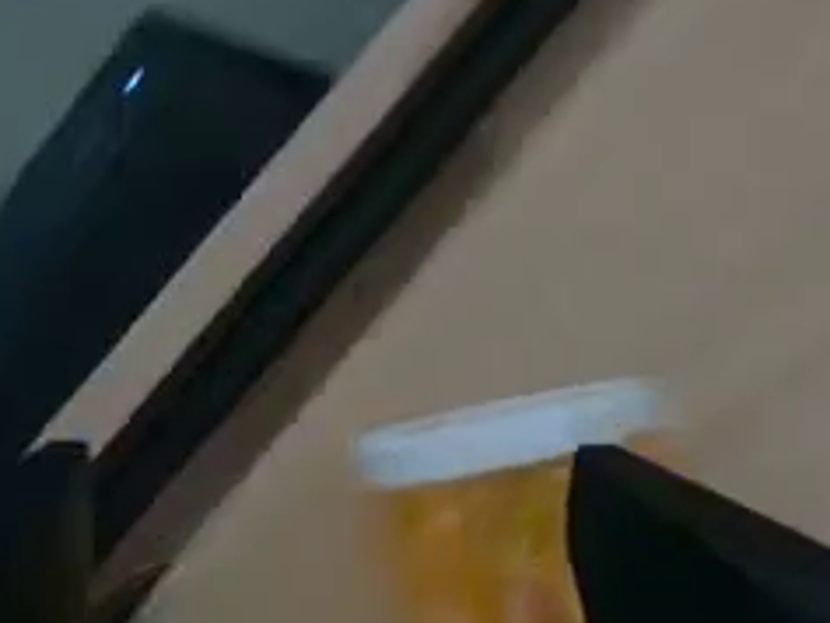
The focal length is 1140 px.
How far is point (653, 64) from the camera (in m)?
0.192
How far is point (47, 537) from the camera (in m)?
0.085
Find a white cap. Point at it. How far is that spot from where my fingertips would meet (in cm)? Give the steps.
Where the fingertips would meet: at (354, 507), depth ≈ 11.0 cm
White cap: at (527, 432), depth ≈ 17.3 cm
Forward = object depth - fingertip depth = 17.3 - 11.0 = 6.3 cm
Right of the fingertips ≈ 3.2 cm
Down from the fingertips ≈ 0.0 cm
Total distance = sqrt(forward^2 + right^2 + down^2) = sqrt(6.3^2 + 3.2^2 + 0.0^2) = 7.1 cm
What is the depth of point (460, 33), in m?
0.204
